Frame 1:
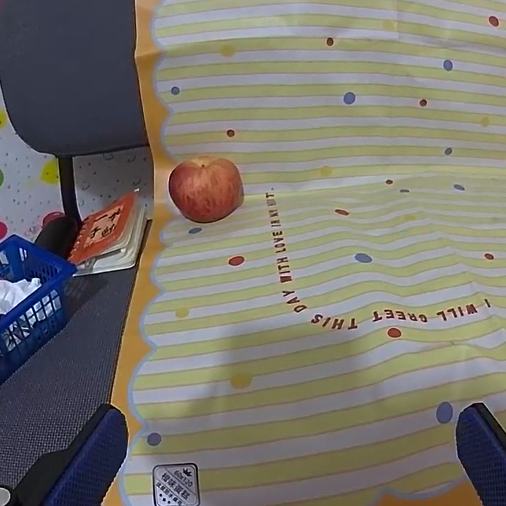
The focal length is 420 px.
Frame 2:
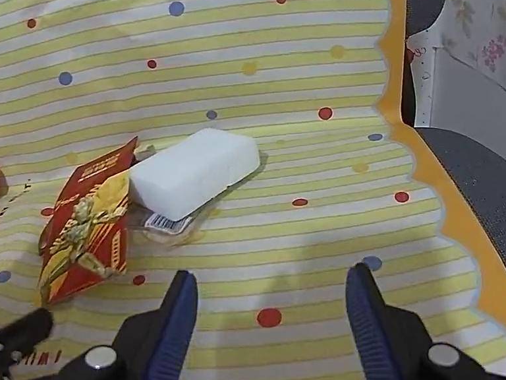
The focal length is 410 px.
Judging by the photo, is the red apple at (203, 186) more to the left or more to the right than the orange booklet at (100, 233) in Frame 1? right
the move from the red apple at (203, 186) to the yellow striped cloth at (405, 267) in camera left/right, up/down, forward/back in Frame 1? 190 mm right, 86 mm down and 56 mm back
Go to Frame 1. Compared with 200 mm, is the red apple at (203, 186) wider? no
